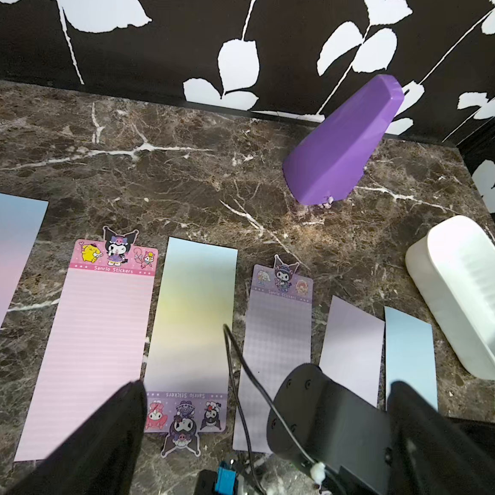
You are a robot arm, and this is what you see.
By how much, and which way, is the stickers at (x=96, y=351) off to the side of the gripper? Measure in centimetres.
17.5 centimetres left, more or less.
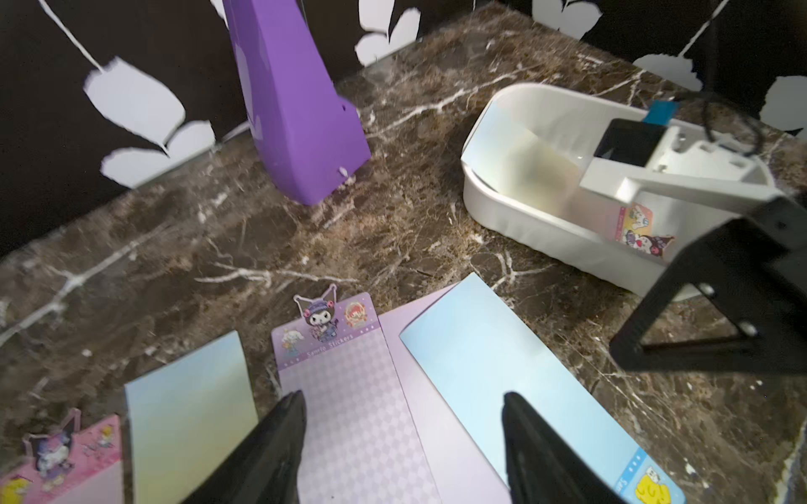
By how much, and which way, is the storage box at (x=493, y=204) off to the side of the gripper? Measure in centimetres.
9.2 centimetres right, more or less.
